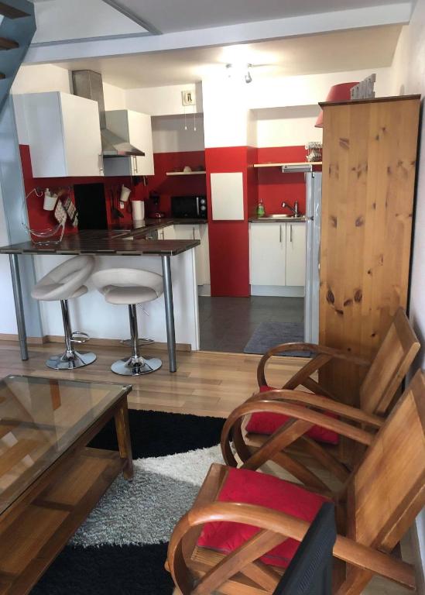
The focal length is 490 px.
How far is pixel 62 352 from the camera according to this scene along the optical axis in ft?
14.1

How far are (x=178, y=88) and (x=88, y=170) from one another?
1.88 meters

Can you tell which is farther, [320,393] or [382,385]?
[320,393]

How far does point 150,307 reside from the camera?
429cm

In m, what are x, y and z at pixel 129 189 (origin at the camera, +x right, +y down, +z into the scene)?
(-1.07, -1.39, 6.26)

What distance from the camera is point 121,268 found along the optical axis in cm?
365

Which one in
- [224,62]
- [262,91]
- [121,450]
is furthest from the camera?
[262,91]

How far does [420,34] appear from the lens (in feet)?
8.14

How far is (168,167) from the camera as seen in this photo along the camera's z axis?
6.70 meters

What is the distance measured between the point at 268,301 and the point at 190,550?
14.7 ft

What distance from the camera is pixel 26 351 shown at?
417 centimetres

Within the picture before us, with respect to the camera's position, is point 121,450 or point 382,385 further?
point 121,450

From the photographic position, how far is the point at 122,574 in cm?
188

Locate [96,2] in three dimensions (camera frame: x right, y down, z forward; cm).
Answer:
(-82, -208, 343)

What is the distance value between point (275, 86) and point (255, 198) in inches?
53.8

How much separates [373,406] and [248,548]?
93cm

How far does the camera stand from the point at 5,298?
15.0 feet

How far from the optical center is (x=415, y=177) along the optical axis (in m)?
2.45

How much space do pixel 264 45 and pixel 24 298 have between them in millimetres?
3089

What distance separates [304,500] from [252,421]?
63 cm

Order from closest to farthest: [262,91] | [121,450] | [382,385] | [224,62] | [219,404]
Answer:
1. [382,385]
2. [121,450]
3. [219,404]
4. [224,62]
5. [262,91]

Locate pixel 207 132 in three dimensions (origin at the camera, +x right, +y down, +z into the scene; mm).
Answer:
(-64, -1939, 5738)

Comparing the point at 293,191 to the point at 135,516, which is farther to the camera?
the point at 293,191
